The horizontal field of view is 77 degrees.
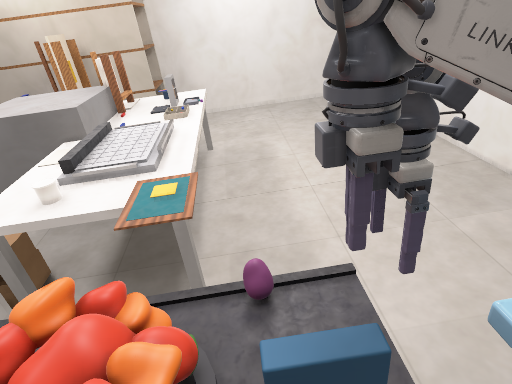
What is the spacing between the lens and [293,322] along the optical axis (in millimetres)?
777

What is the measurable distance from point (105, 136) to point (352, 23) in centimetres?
242.9

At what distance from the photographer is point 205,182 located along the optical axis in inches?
131.09

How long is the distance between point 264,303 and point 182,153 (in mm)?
1411

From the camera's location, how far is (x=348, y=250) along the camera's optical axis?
216.3 centimetres

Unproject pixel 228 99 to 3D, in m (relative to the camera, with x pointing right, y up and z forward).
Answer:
(-0.489, 1.644, 5.709)

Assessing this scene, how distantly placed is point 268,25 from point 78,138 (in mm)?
3845

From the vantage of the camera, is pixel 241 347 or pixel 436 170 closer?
pixel 241 347

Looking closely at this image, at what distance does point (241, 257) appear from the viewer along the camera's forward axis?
2231mm

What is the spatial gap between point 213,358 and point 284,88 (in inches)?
216.53

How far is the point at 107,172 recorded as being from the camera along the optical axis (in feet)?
5.963

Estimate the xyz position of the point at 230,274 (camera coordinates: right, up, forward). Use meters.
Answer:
(-0.166, -0.539, 2.097)

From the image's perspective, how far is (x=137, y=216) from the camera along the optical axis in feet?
4.585

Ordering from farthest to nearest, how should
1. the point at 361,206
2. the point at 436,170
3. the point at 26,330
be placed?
the point at 436,170 > the point at 26,330 > the point at 361,206

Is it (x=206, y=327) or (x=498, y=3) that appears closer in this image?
(x=498, y=3)

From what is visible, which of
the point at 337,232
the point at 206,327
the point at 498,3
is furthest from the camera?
the point at 337,232

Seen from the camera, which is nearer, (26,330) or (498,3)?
(498,3)

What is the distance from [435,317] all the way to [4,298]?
2.495m

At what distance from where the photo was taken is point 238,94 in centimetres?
568.5

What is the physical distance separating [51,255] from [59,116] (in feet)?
3.564

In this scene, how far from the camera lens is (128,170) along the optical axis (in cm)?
182.5

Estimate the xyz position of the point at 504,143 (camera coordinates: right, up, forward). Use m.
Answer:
(2.141, 0.418, 2.767)

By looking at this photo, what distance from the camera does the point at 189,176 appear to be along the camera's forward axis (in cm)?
169.6
